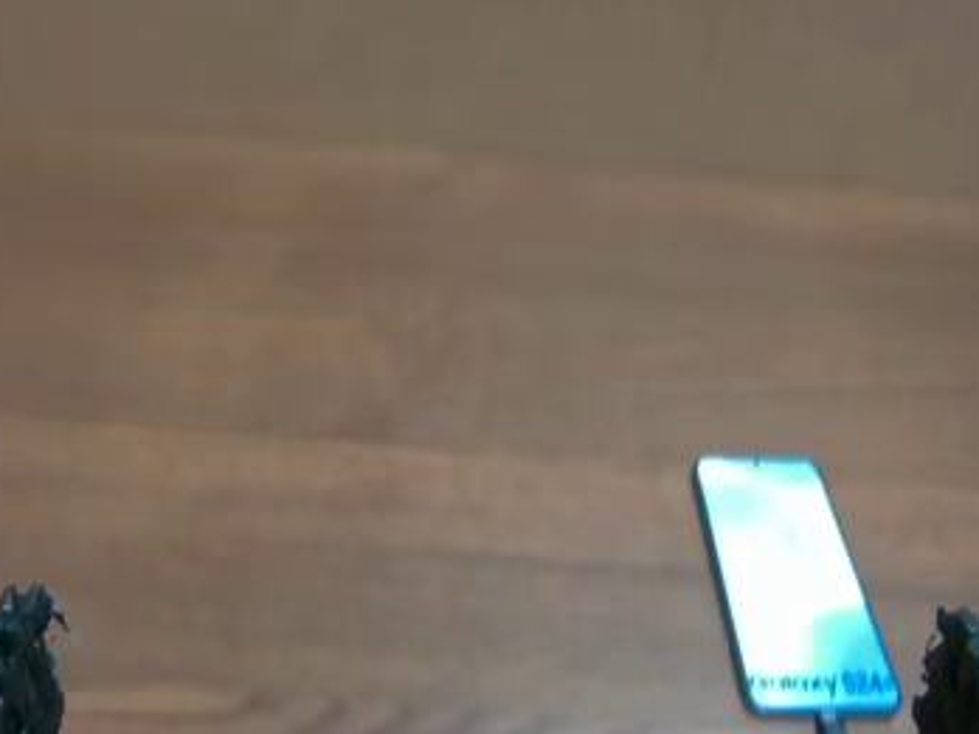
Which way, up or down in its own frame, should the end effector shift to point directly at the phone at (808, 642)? down
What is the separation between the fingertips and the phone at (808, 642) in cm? approx. 40.6 cm
